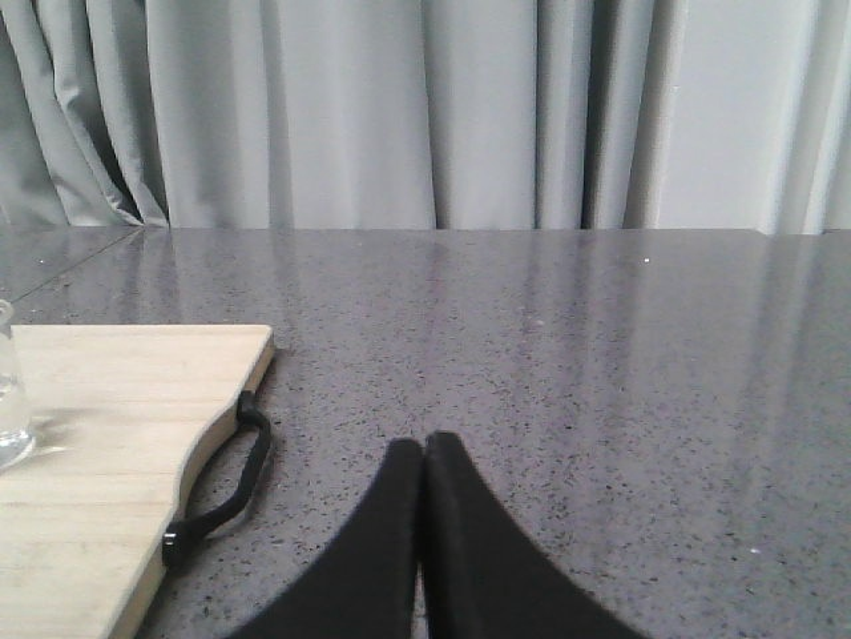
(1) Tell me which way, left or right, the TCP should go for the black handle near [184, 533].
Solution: left
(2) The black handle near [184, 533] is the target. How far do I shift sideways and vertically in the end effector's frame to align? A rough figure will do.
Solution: left: 0.09m, down: 0.09m
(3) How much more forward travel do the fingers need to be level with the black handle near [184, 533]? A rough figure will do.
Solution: 0.09m
